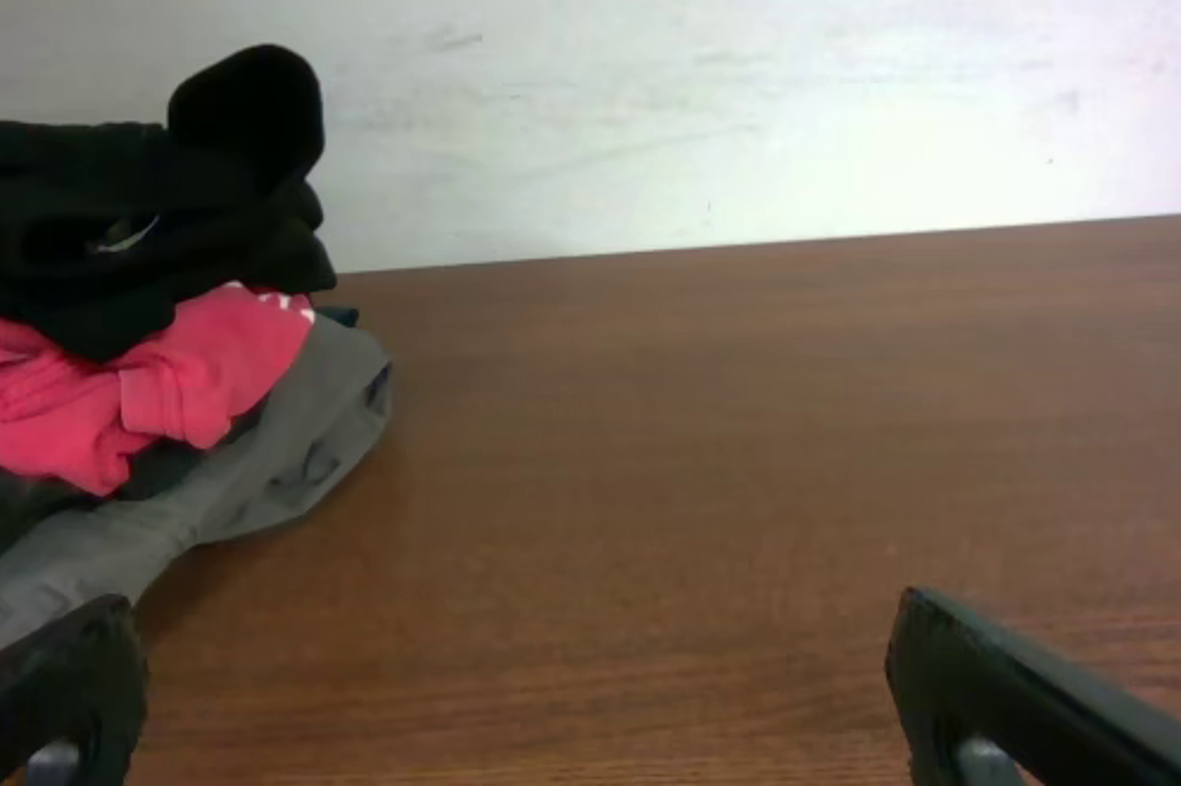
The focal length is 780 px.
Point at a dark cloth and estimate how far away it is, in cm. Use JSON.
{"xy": [58, 229], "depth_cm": 30.6}
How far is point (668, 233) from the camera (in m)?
0.617
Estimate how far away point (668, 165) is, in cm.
58.9
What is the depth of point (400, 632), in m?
0.308
